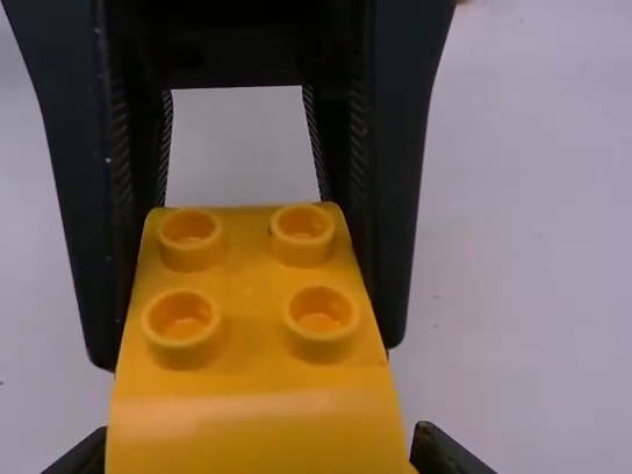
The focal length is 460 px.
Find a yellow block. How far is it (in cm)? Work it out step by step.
Position in the image: (256, 440)
Edges: (116, 380), (390, 380)
Size in the image = 390 - 116 = 274 px
Actual size ≈ 3.2 cm
Distance from the camera = focal length * actual size / size in the image = 460 * 3.2 / 274 = 5.4 cm
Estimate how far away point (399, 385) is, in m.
0.122
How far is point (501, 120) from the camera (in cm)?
22.9
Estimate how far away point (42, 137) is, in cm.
21.0
